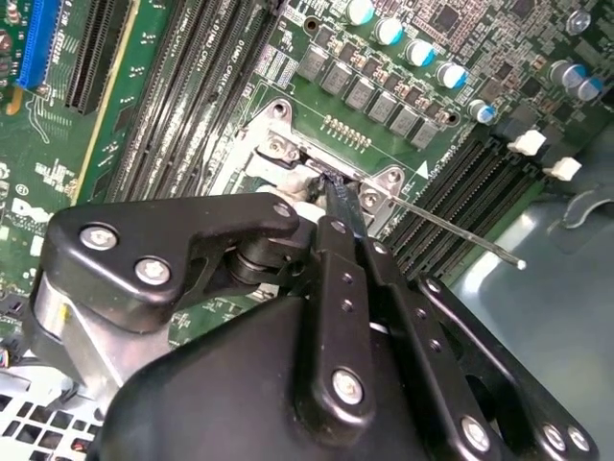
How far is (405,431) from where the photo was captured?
0.232ft

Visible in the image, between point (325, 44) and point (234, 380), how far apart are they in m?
0.121

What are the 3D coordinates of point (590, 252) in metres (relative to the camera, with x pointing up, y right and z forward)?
(-0.009, 0.109, 0.144)

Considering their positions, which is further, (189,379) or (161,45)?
(161,45)

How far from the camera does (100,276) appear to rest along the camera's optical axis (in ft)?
0.216

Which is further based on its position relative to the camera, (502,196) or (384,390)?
(502,196)

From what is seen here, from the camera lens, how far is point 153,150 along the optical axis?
156 millimetres

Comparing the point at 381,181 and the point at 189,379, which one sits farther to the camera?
the point at 381,181

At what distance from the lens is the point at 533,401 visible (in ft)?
0.296

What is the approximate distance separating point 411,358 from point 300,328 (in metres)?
0.025

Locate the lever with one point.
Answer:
(460, 231)

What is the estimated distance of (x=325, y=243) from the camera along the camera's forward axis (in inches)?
4.35

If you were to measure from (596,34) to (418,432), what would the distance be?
0.155 m

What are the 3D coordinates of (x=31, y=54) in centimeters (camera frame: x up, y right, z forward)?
(6.0, -9.6, 13.1)

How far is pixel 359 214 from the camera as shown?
0.148 m

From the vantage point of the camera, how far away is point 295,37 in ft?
0.453

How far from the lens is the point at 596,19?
0.136 metres

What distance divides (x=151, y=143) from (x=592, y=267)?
0.583 feet
